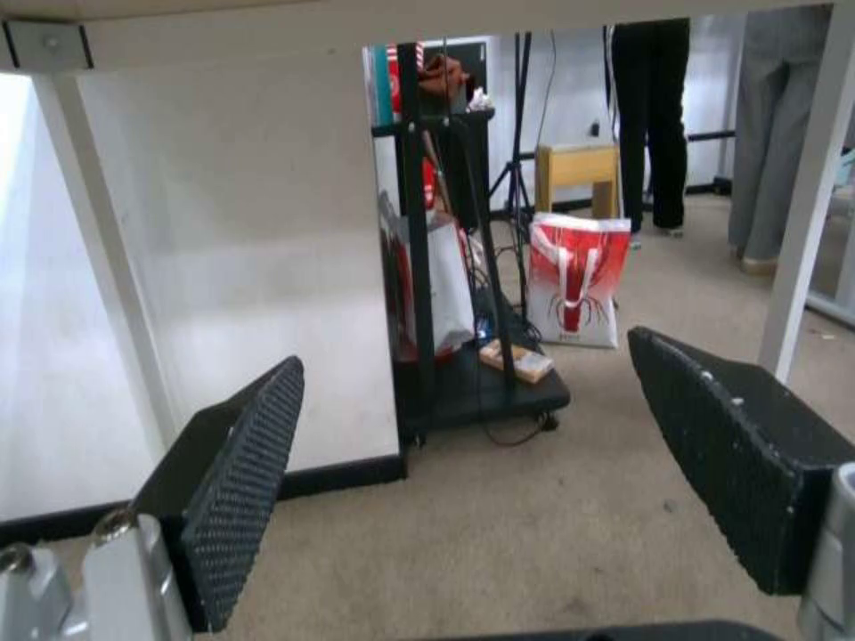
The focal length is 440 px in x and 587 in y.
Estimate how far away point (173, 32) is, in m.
0.596
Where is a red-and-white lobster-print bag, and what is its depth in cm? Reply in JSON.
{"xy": [577, 256], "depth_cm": 134.0}
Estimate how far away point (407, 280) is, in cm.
113.5
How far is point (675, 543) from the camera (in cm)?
79.2
